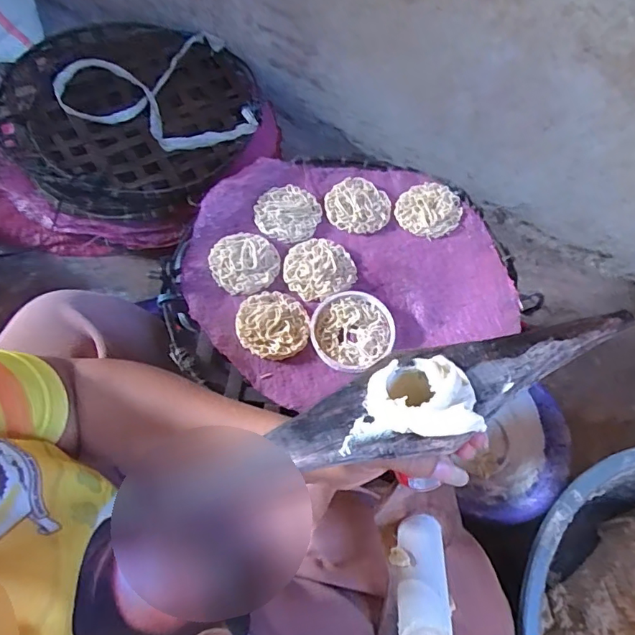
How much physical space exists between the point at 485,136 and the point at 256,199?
0.391m

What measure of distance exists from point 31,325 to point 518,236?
72.4 centimetres

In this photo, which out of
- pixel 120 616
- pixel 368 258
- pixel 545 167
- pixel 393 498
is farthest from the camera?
pixel 545 167

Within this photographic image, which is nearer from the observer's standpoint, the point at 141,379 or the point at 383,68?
the point at 141,379

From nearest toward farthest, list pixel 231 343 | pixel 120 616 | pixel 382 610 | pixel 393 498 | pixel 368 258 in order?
pixel 120 616 < pixel 393 498 < pixel 382 610 < pixel 231 343 < pixel 368 258

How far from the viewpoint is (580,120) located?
2.219 ft

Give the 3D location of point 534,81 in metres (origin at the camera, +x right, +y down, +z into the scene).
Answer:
(0.290, -0.315, 0.671)

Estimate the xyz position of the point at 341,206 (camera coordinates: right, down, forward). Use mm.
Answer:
(29, -133, 609)

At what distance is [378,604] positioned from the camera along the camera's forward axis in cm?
44.8

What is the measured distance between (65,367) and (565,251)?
0.761 metres

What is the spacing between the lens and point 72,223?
79.5 centimetres

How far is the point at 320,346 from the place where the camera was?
0.528 meters

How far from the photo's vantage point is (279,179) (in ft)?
2.057

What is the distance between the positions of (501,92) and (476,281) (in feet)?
1.056

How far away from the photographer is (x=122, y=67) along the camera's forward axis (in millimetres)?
846

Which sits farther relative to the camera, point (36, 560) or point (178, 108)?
point (178, 108)

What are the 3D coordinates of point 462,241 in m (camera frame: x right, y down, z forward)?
(0.171, -0.089, 0.597)

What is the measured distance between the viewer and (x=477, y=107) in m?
0.747

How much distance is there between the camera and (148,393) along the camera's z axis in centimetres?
37.4

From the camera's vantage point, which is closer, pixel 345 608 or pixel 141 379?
pixel 141 379

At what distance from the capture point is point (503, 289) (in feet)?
1.816

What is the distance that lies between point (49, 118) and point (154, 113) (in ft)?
0.540

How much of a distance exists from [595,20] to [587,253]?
36.7cm
